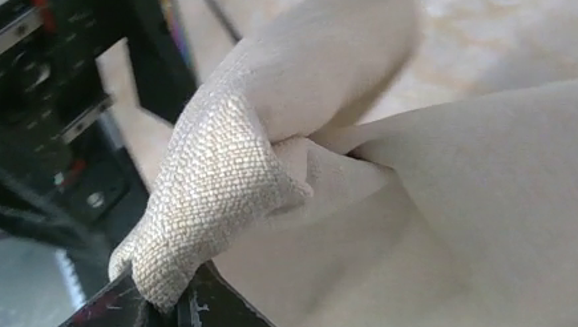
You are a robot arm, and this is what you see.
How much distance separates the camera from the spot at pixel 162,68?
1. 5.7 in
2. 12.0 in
2.
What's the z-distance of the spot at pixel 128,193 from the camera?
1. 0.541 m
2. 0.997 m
1.
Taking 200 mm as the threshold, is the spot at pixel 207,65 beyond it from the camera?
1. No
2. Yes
2.
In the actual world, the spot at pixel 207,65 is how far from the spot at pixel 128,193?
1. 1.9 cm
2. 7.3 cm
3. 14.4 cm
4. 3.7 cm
3.
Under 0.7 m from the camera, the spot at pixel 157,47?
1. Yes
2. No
1.
